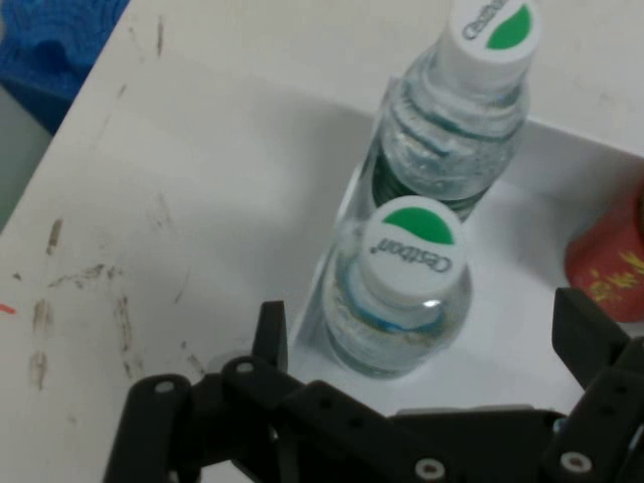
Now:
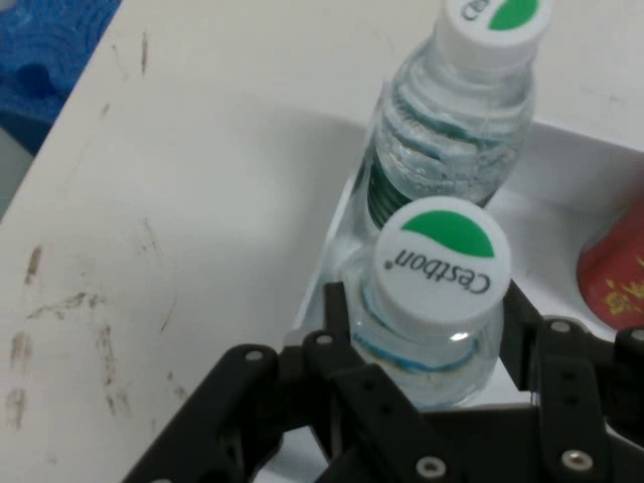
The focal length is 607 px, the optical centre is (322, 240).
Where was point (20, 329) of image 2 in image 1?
[41, 297]
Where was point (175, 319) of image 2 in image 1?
[187, 292]
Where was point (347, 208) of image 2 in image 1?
[354, 194]
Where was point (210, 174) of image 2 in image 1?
[222, 156]
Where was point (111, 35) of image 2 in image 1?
[128, 17]
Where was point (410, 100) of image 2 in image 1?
[415, 101]
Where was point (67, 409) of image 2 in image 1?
[86, 372]
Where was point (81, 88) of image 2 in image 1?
[99, 68]
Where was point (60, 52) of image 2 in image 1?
[77, 30]
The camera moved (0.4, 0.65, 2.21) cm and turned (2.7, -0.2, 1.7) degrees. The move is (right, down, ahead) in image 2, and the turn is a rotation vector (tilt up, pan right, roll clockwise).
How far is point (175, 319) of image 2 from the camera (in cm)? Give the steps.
In image 1: (187, 292)
Lens distortion: small
Without the rotation = (187, 292) rotated by (-2.7, 0.2, -1.7) degrees = (191, 325)
Parallax in x = 191 - 175 = 16 px
Pixels from centre = 191 - 322 = -131 px
Depth = (focal length * move right - pixels from centre * move ahead) / parallax = (607 * 0.4 - (-131) * 2.21) / 16 = (242.8 - (-289.51)) / 16 = 532.31 / 16 = 33.3 cm
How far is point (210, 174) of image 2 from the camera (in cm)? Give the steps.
In image 1: (222, 156)
Lens distortion: small
Without the rotation = (222, 156) rotated by (-2.7, 0.2, -1.7) degrees = (223, 188)
Parallax in y = 188 - 174 = 14 px
Pixels from centre = 188 - 240 = -52 px
Depth = (focal length * move down - pixels from centre * move ahead) / parallax = (607 * 0.65 - (-52) * 2.21) / 14 = (394.55 - (-114.92)) / 14 = 509.47 / 14 = 36.4 cm
